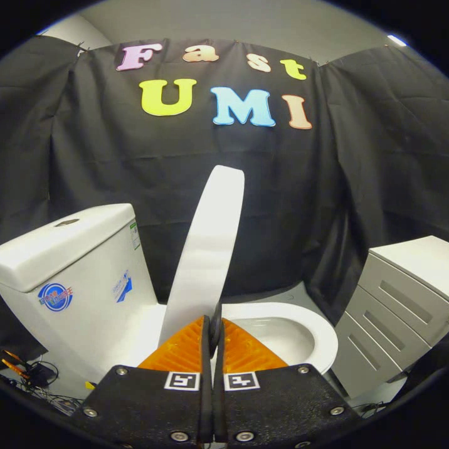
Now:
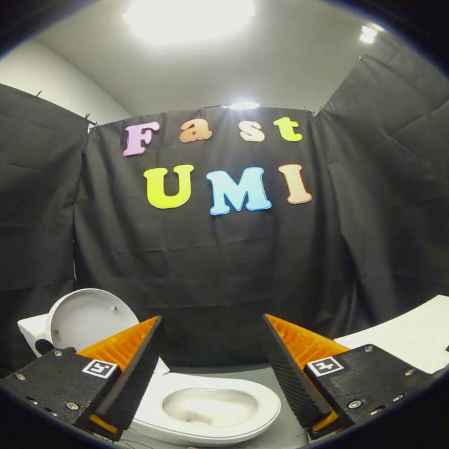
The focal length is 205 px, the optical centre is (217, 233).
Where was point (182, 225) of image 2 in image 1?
[180, 132]
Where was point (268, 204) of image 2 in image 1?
[272, 123]
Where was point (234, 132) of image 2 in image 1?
[242, 60]
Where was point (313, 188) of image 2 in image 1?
[313, 120]
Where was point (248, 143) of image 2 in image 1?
[254, 71]
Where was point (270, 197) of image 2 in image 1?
[274, 117]
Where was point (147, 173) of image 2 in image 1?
[143, 84]
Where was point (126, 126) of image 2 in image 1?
[123, 47]
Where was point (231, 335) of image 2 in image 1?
hidden
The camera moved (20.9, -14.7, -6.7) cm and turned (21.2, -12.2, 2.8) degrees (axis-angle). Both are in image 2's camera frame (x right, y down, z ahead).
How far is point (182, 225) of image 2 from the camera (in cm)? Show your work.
Match in image 1: (180, 132)
Lens distortion: too large to triangulate
Depth ≈ 115.8 cm
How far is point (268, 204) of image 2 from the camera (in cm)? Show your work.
Match in image 1: (272, 123)
Lens distortion: too large to triangulate
Depth ≈ 118.1 cm
